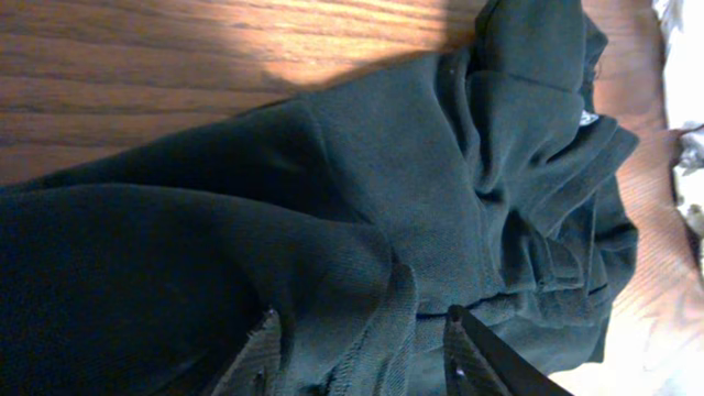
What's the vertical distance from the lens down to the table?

5.4 inches

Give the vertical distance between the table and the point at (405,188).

1.3 inches

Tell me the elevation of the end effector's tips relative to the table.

2.2 inches

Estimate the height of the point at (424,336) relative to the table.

1.5 inches

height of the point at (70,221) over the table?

0.9 inches

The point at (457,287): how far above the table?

1.7 inches

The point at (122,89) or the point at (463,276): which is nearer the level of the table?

the point at (122,89)

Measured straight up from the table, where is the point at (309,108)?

0.7 inches

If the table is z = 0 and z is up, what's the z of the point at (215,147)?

0.6 inches

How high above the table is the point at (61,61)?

0.0 inches

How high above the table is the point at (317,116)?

0.8 inches

